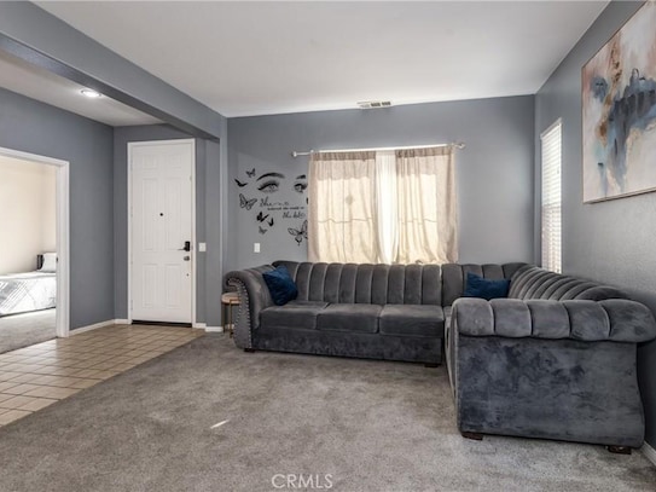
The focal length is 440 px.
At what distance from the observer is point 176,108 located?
4.27m

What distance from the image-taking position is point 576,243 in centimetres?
340

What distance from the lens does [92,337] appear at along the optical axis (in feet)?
16.1

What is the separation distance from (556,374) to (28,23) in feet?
11.9

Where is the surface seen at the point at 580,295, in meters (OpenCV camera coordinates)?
(1.44, 0.28, 2.58)

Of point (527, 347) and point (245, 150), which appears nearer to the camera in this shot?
point (527, 347)

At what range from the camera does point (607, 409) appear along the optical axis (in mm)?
2336

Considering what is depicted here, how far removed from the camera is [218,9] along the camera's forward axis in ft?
9.08

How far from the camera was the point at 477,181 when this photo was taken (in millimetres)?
4797

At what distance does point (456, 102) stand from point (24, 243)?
301 inches

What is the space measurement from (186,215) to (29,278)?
293 cm

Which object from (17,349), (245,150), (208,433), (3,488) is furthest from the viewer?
(245,150)

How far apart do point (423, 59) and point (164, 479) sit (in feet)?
11.5

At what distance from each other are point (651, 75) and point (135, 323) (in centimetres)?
575

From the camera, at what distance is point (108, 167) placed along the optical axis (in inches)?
222

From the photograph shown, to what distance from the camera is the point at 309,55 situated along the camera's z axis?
352 centimetres

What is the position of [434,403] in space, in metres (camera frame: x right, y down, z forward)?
(0.74, 1.09, 3.08)

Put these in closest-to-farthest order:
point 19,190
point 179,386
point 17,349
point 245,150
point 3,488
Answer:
1. point 3,488
2. point 179,386
3. point 17,349
4. point 245,150
5. point 19,190

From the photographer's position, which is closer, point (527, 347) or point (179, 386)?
point (527, 347)

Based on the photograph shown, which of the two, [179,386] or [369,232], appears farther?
[369,232]

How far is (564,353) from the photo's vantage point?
2.36 m

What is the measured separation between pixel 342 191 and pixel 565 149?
2.25 m

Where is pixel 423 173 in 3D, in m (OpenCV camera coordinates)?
(1.04, -0.79, 4.83)
